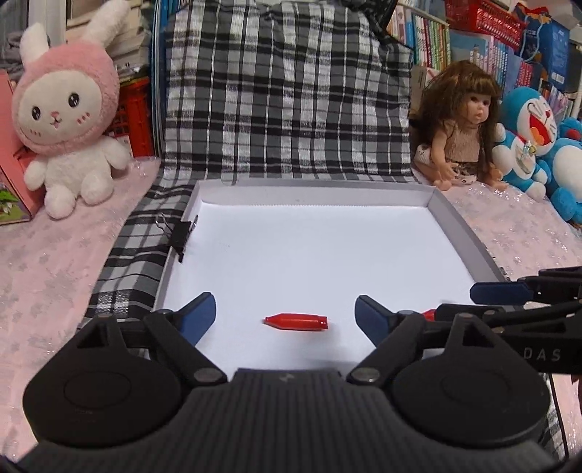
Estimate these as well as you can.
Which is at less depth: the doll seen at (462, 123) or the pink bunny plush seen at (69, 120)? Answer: the pink bunny plush
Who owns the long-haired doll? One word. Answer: Unknown
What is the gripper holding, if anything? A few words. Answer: Nothing
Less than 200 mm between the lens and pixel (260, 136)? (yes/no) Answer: no
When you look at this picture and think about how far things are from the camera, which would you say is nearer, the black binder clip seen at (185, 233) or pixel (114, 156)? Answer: the black binder clip seen at (185, 233)
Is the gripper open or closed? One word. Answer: Open
